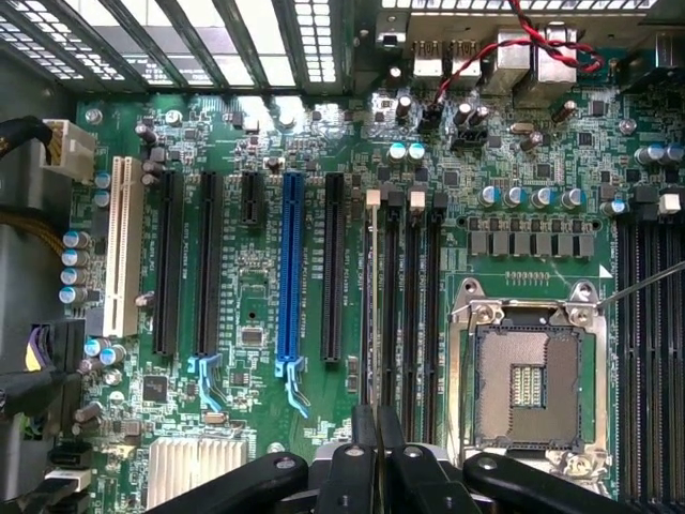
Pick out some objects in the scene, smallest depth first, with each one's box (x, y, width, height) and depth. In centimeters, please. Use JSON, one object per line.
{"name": "white expansion slot", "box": [104, 157, 39, 180], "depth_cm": 19.8}
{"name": "cylindrical capacitor", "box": [551, 100, 27, 23], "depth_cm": 20.0}
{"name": "cylindrical capacitor", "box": [520, 132, 24, 20], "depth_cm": 20.0}
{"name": "cylindrical capacitor", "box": [658, 143, 27, 23], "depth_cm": 20.0}
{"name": "cylindrical capacitor", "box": [469, 106, 20, 20], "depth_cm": 20.1}
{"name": "cylindrical capacitor", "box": [634, 143, 31, 23], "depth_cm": 20.1}
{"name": "cylindrical capacitor", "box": [454, 103, 19, 22], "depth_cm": 20.1}
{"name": "cylindrical capacitor", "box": [561, 188, 22, 22], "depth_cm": 20.1}
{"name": "cylindrical capacitor", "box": [531, 187, 21, 22], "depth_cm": 20.2}
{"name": "cylindrical capacitor", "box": [100, 345, 26, 21], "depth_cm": 20.2}
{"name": "cylindrical capacitor", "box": [503, 186, 20, 22], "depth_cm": 20.2}
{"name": "cylindrical capacitor", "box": [59, 286, 29, 18], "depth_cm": 20.3}
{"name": "cylindrical capacitor", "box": [74, 402, 29, 22], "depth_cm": 20.4}
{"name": "cylindrical capacitor", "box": [60, 268, 28, 18], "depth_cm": 20.4}
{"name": "cylindrical capacitor", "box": [61, 248, 28, 19], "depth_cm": 20.4}
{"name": "cylindrical capacitor", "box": [389, 142, 18, 21], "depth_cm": 20.4}
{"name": "cylindrical capacitor", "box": [135, 123, 22, 22], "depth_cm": 20.5}
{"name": "black RAM slot", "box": [195, 172, 28, 184], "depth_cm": 20.5}
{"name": "black expansion slot", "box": [153, 171, 31, 185], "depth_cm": 20.6}
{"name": "black expansion slot", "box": [320, 172, 25, 191], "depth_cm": 20.7}

